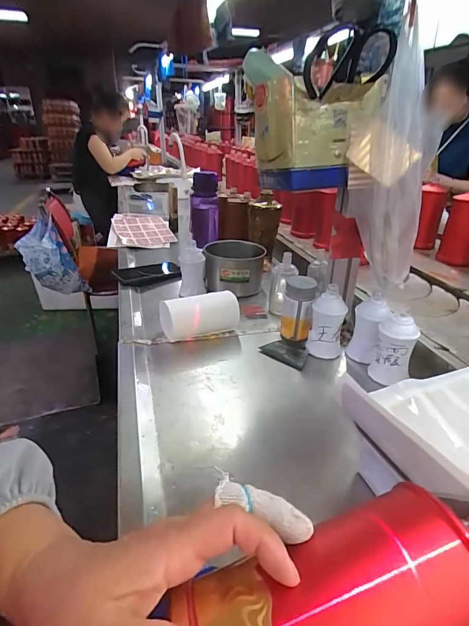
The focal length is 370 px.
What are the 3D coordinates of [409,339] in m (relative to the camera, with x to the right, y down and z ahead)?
(0.248, 0.038, 0.520)

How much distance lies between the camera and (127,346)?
615mm

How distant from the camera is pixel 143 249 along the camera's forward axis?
111.5 cm

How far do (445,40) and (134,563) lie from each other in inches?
67.29

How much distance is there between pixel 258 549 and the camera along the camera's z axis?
0.616 feet

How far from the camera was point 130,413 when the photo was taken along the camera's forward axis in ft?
1.537

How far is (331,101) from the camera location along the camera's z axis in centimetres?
46.5

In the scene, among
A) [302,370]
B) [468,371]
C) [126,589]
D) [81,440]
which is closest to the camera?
[126,589]

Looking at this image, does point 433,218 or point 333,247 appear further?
point 433,218

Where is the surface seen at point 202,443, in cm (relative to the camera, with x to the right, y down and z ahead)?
(-3.8, 15.5, 44.0)

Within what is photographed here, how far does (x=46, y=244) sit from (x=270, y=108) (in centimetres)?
105.6

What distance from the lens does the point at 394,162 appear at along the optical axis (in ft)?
1.624

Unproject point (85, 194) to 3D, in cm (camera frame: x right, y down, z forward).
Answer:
(-96.1, -76.4, 237.4)

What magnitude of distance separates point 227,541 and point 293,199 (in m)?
1.132

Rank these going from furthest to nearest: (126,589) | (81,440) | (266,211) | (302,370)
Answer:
(81,440) → (266,211) → (302,370) → (126,589)

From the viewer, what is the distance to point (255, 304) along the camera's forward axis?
785 millimetres

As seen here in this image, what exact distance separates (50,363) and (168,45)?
1.689m

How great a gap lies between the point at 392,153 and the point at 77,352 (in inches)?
60.20

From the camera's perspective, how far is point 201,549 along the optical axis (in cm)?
18.8

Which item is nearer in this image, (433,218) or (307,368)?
(307,368)

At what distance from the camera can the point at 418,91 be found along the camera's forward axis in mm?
466

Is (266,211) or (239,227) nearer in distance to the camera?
(266,211)

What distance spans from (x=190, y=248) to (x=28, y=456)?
55.3 centimetres
